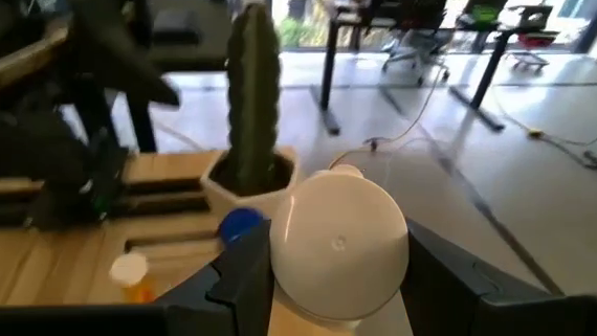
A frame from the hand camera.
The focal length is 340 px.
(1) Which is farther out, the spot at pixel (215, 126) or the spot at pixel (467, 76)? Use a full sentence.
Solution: Checking the spot at pixel (215, 126) against the spot at pixel (467, 76), the farther from the camera turns out to be the spot at pixel (467, 76).
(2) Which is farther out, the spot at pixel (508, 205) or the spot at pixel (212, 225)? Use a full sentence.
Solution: Checking the spot at pixel (508, 205) against the spot at pixel (212, 225), the farther from the camera turns out to be the spot at pixel (508, 205).
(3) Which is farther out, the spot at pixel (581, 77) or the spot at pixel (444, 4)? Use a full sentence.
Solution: Checking the spot at pixel (581, 77) against the spot at pixel (444, 4), the farther from the camera turns out to be the spot at pixel (581, 77).
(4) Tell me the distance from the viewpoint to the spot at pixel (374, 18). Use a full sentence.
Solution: From the viewpoint of this photo, the spot at pixel (374, 18) is 2.03 m away.
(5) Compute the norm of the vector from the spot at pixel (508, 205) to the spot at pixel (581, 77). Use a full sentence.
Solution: The segment joining the spot at pixel (508, 205) and the spot at pixel (581, 77) has a length of 2.90 m.
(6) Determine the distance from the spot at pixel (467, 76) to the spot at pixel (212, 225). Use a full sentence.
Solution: The actual distance between the spot at pixel (467, 76) and the spot at pixel (212, 225) is close to 3.49 m.
